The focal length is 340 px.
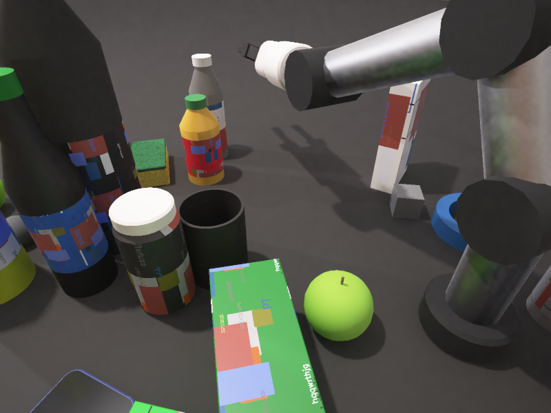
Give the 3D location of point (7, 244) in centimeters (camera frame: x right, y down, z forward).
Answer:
(-28.2, 4.0, 35.6)

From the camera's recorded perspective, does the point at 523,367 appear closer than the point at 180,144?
Yes

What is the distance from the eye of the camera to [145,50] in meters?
1.29

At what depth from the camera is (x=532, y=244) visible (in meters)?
0.22

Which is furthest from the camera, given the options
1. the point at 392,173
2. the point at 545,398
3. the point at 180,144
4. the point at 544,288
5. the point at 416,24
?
the point at 180,144

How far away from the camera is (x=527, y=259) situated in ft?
0.75

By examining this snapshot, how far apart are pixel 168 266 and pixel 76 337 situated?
0.406ft

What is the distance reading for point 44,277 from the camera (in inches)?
15.62

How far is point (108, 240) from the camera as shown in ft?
1.35

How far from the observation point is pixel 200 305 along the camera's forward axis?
1.197 ft

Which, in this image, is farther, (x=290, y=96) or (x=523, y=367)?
(x=290, y=96)

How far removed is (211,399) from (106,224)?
230 mm

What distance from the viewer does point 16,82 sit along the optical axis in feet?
0.86

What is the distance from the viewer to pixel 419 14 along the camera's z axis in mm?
1989

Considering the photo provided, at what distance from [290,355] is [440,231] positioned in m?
0.30

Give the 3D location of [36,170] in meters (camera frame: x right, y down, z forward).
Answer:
(-0.202, -0.031, 0.288)

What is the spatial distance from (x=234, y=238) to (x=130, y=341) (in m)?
0.14
